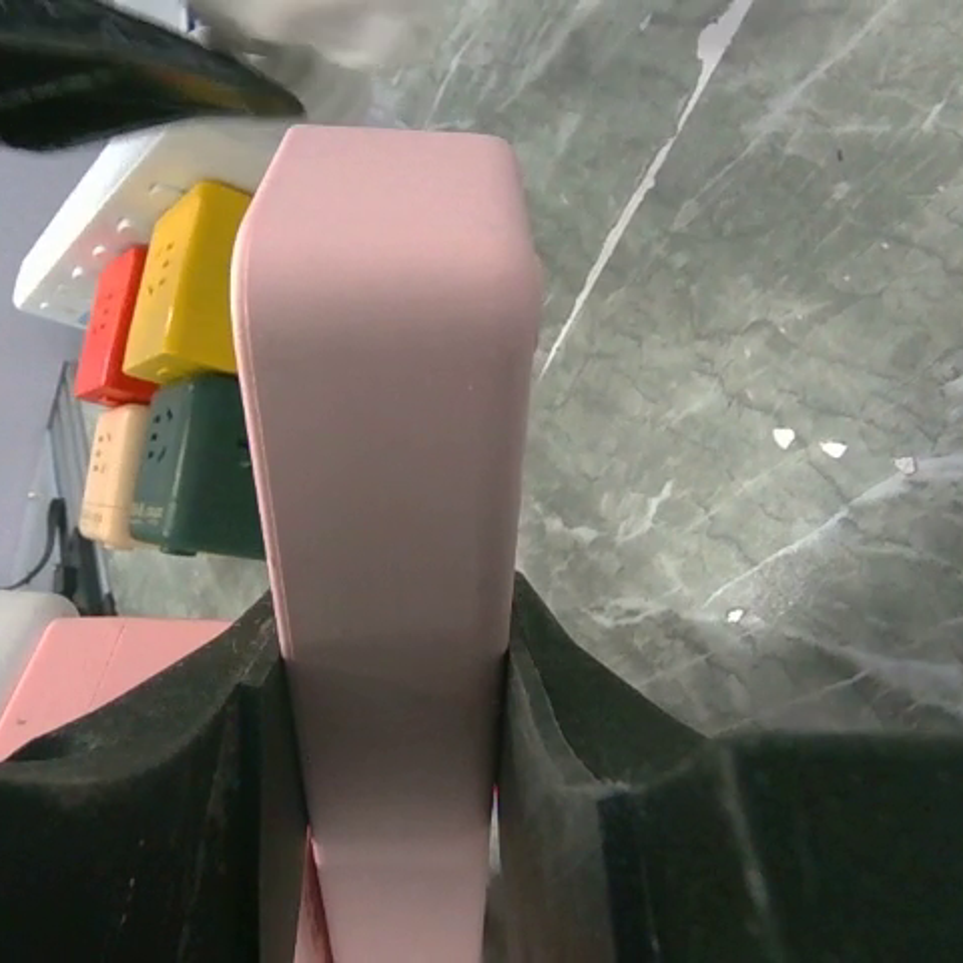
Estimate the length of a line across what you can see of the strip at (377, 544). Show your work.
Real span ~ 2.6 cm
Opposite edges: (265, 544), (514, 544)
Apparent span = 514 - 265 = 249 px
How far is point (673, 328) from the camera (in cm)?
19.1
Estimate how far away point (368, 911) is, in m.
0.14
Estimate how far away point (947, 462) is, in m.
0.14
